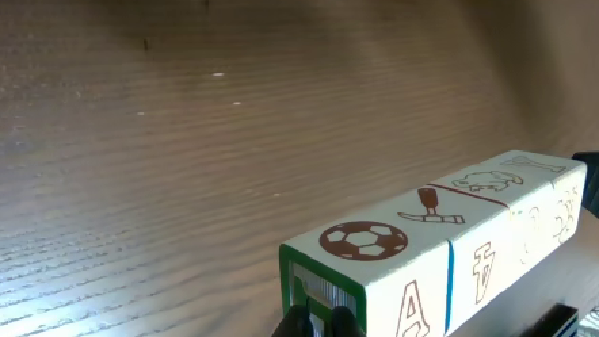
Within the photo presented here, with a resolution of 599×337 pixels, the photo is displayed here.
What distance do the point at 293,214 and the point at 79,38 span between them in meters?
0.145

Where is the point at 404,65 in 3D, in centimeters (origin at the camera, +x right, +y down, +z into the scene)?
(7.6, -7.4, 31.5)

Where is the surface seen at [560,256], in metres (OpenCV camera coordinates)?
(0.330, 0.111, 0.537)

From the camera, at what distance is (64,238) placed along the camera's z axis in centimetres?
19.3

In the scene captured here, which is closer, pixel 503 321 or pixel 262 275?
pixel 262 275

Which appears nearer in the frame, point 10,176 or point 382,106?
point 10,176

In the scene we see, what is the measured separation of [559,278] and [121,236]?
1.794 ft

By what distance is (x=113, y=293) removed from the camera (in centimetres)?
20.8

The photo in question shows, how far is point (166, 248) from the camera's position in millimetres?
221

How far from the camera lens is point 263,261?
0.259 metres

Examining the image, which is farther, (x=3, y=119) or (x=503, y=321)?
(x=503, y=321)

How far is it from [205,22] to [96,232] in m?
0.112

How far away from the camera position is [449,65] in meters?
0.348

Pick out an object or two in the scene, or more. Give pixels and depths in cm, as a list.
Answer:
- blocks (453, 260): 10.5 cm

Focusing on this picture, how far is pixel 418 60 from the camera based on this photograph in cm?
32.4

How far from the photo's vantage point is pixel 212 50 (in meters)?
0.225

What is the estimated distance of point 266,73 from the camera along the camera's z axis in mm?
246

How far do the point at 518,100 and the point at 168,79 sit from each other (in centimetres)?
34.9
